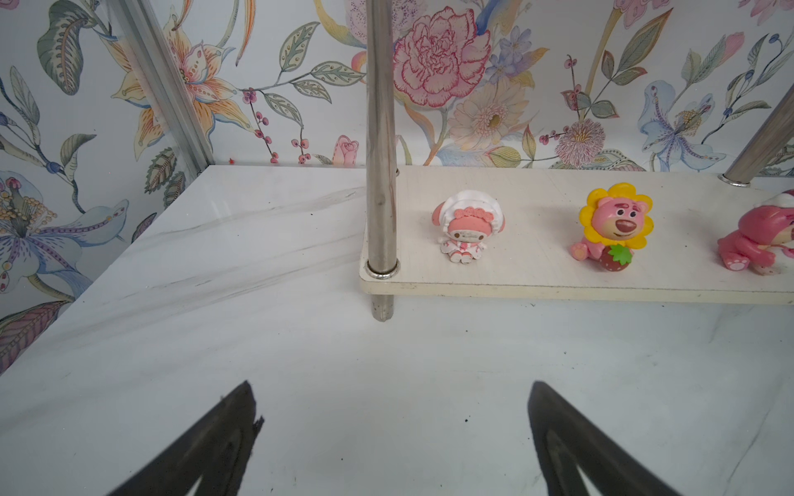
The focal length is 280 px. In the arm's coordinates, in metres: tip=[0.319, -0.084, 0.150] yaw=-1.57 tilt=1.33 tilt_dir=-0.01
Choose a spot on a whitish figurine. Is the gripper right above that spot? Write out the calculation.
Whitish figurine: pixel (469, 215)
Where the gripper would land: (387, 493)
Error right in the image ≈ 0.061 m
Error up in the image ≈ 0.140 m
Image right, in the arm's axes = (cos(yaw), sin(yaw)) = (cos(-1.57), sin(-1.57)) = (0.001, -1.000)
Image up, in the arm's axes = (-sin(yaw), cos(yaw)) = (1.000, 0.001)
Move = error right × image right + error up × image up = 0.061 × (0.001, -1.000) + 0.140 × (1.000, 0.001) = (0.140, -0.061) m
Goal = tip + move = (0.319, -0.084) + (0.140, -0.061) = (0.459, -0.145) m
Length of the move = √(0.140² + (-0.061)²) = 0.153 m
Lined up (within 0.02 m)? 0.153 ≥ 0.02, so no
